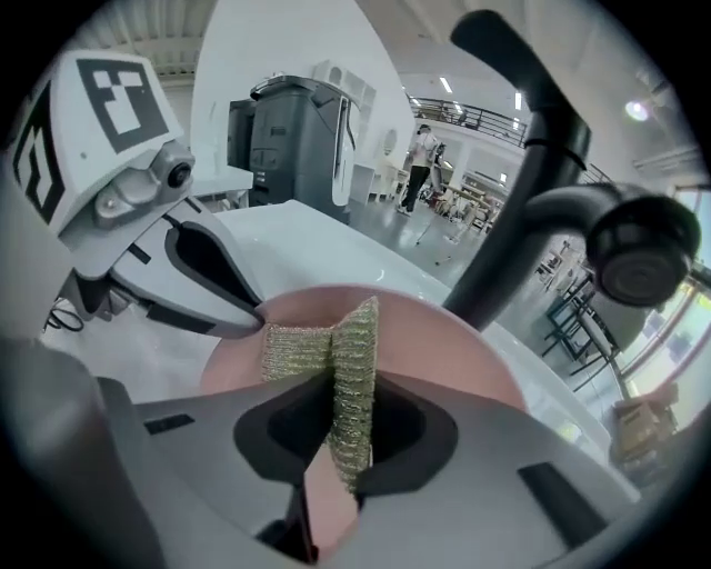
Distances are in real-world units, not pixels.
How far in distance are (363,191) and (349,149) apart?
1.464 m

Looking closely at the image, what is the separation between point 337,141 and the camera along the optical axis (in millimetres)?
856

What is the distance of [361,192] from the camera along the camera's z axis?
2380 millimetres

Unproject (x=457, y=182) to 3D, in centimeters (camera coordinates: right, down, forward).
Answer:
(297.8, -291.0, 381.7)

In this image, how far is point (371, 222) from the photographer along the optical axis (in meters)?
1.893

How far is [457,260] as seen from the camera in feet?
5.482

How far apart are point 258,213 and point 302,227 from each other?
0.096m

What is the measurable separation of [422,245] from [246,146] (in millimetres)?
1880

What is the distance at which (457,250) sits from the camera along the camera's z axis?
1.953m

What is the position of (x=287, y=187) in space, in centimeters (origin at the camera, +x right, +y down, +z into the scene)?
(-38.0, -58.0, 86.5)

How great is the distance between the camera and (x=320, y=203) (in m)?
1.054

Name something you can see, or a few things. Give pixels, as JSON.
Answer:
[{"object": "gold mesh scrubber", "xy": [346, 367]}]

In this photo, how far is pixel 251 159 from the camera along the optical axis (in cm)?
84.7

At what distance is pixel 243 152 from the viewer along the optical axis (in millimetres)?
935
